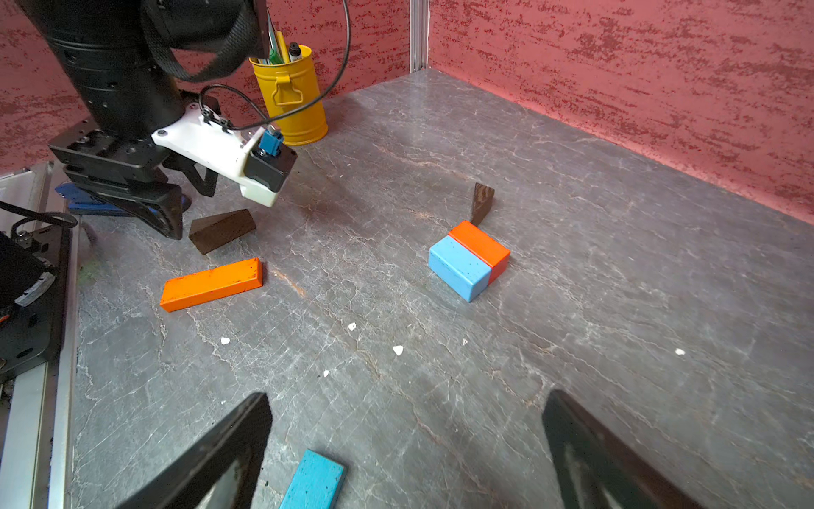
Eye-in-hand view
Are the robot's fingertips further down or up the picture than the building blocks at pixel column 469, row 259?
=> down
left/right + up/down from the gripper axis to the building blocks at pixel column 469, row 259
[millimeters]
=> 63 mm right; 45 mm down
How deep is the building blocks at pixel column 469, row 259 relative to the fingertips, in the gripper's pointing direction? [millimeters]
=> ~182 mm
